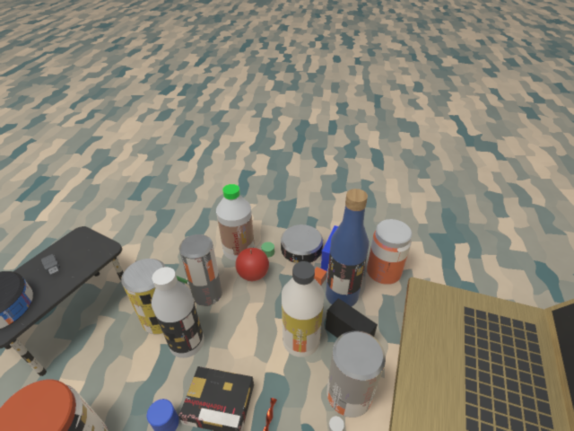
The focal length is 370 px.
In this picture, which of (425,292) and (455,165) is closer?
(425,292)

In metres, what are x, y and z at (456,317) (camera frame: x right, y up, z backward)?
(0.287, -0.172, -0.630)

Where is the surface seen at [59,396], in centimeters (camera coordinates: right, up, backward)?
(-25.9, -20.6, -42.5)

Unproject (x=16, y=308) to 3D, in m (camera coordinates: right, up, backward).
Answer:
(-0.368, -0.126, -0.508)

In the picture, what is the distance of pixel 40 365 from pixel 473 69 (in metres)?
1.68

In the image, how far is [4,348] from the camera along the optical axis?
605 mm

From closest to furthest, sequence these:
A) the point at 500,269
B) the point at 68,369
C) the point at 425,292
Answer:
1. the point at 68,369
2. the point at 425,292
3. the point at 500,269

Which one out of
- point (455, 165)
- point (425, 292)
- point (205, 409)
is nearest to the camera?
point (205, 409)

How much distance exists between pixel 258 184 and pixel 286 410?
54.2 centimetres

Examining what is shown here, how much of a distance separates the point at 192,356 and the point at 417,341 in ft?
1.18

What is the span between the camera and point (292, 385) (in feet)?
1.83

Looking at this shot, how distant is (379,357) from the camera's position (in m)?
0.46

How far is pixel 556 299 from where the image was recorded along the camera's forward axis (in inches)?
26.40

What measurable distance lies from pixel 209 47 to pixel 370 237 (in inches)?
53.91

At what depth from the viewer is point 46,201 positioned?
889 millimetres

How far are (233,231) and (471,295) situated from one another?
1.452 feet

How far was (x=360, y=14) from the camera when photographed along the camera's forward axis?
84.81 inches

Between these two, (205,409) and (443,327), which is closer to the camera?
(205,409)

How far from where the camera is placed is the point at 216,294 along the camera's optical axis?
0.65 metres

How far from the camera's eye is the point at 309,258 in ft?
2.37

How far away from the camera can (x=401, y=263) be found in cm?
65.9

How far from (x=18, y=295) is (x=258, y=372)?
0.35 m

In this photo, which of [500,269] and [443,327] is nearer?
[443,327]
